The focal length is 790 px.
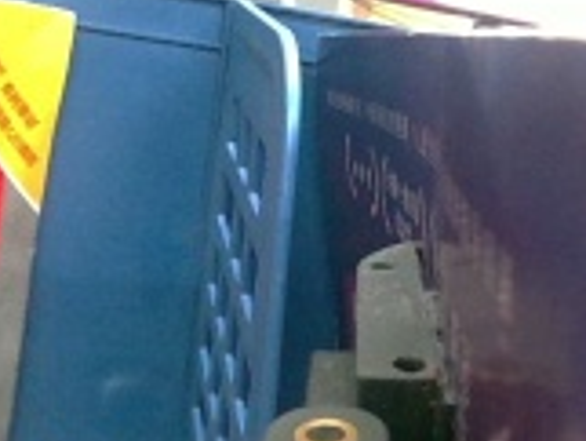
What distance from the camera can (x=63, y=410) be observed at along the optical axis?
22.7cm

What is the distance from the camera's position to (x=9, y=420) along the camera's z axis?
22.1 centimetres

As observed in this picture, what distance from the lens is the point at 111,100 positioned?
0.201 meters

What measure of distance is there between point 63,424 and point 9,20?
11.3 cm

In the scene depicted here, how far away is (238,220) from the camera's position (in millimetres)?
169

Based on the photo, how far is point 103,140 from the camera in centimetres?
20.4

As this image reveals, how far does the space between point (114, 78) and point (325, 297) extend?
8.0cm

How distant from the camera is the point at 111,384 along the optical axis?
22.8cm

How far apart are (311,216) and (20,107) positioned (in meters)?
0.077

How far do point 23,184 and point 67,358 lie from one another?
0.053 m

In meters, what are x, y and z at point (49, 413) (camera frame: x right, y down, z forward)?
(-0.068, 0.055, 0.226)

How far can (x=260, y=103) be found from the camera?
152mm

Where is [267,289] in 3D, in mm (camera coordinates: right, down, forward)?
(-4, 12, 135)

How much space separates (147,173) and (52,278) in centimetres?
3.8

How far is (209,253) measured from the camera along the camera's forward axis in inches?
8.20

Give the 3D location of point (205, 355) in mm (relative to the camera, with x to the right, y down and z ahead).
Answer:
(-22, 35, 206)

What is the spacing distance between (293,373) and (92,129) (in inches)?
3.48

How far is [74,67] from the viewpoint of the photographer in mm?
198
